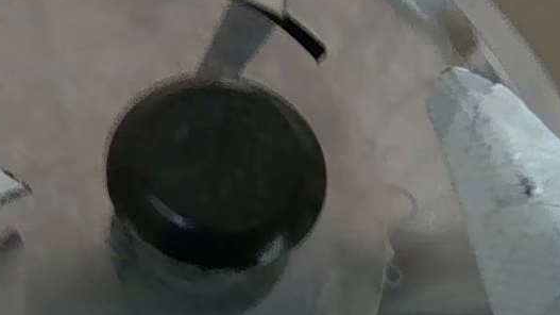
- So how far away from us is the knob at <216, 168> in this picture?
- 13.6 cm
- Determine whether the point at <546, 185> or the point at <385, 10> is closer to the camera.
- the point at <546, 185>
- Is the point at <385, 219> less than 20 cm away from where the picture was taken? (yes/no)
- yes
- please estimate depth for the point at <6, 130>
- 15.5 cm
- does the camera sit more than 19 cm from the point at <207, 291>
(yes/no)
- no
